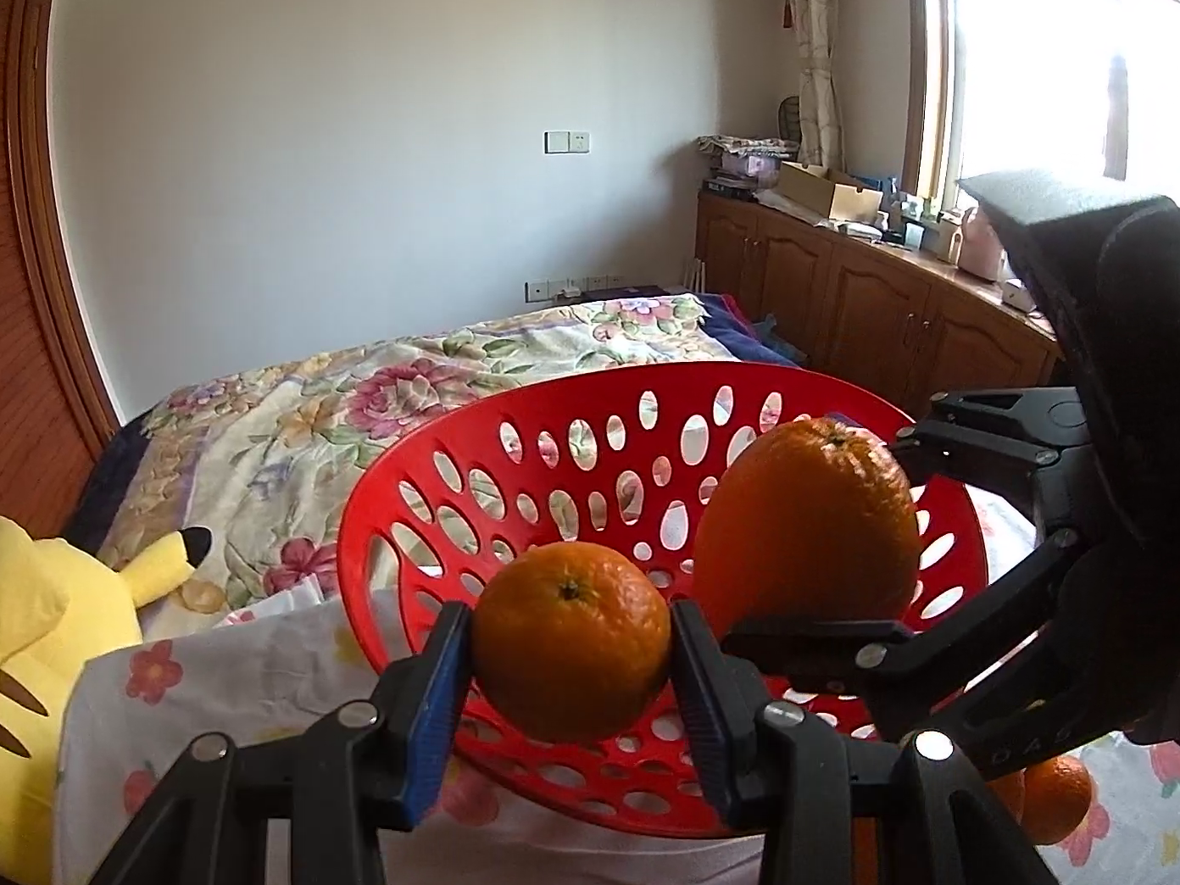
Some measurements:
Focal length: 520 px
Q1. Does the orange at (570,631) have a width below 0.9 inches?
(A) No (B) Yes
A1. A

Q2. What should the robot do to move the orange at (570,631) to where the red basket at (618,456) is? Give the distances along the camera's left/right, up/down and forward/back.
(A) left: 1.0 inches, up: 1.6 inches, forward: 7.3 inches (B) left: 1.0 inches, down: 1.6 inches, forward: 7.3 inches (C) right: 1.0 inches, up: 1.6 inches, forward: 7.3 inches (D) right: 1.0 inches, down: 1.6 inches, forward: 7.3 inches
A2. C

